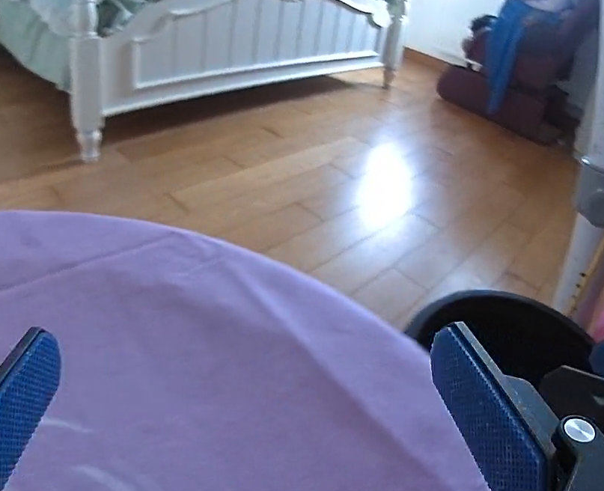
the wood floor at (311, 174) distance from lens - 5.2 feet
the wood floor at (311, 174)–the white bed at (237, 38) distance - 2.1 feet
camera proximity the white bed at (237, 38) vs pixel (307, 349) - pixel (307, 349)
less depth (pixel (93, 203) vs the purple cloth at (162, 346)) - the purple cloth at (162, 346)
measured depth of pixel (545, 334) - 1.6 feet
